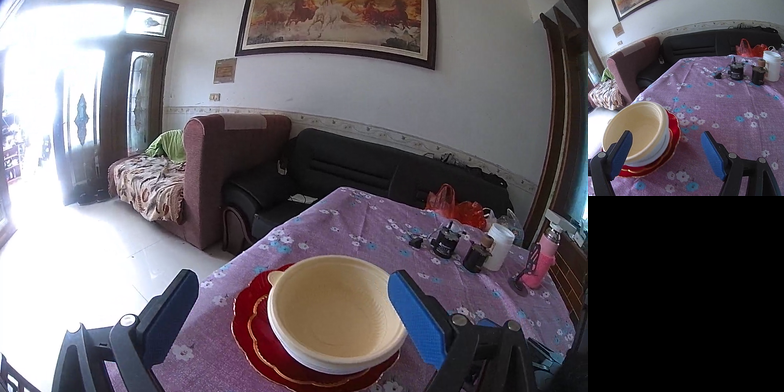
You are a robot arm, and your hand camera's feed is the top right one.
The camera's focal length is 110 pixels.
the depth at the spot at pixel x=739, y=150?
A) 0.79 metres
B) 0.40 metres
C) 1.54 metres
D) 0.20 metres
D
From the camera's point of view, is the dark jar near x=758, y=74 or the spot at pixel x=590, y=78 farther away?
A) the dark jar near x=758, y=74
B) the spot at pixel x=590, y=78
B
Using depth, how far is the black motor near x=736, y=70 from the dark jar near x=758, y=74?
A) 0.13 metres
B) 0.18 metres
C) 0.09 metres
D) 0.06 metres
C
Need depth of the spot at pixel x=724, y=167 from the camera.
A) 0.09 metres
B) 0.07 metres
B
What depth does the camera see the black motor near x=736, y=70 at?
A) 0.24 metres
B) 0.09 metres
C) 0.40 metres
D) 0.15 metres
C
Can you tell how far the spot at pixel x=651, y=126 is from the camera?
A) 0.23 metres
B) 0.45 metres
A
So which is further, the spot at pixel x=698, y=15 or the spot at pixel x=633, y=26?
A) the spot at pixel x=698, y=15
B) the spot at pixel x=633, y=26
B
